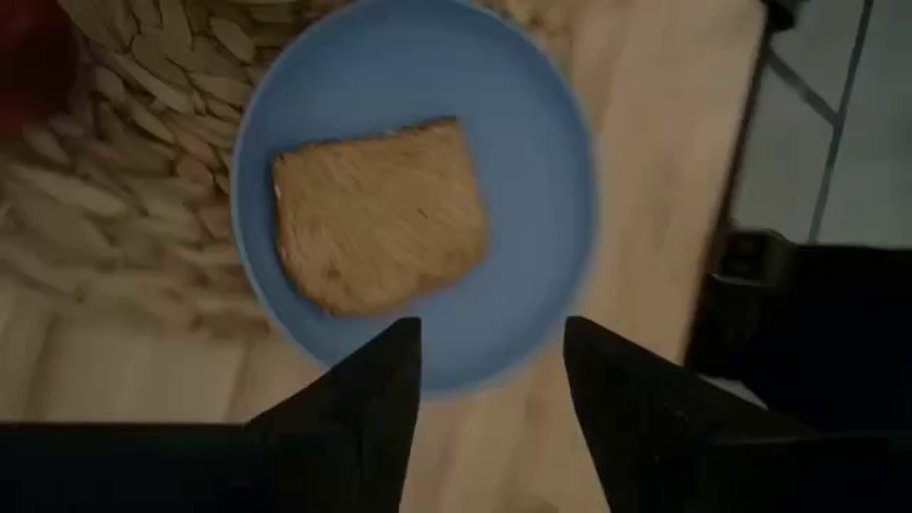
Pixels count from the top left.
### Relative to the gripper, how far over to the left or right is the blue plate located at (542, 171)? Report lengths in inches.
The TCP must translate sideways to align with the blue plate located at (542, 171), by 1.5 in right.

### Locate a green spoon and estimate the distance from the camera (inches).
This image doesn't seem to have a green spoon in it.

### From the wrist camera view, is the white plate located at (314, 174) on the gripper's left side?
I can't see the white plate here.

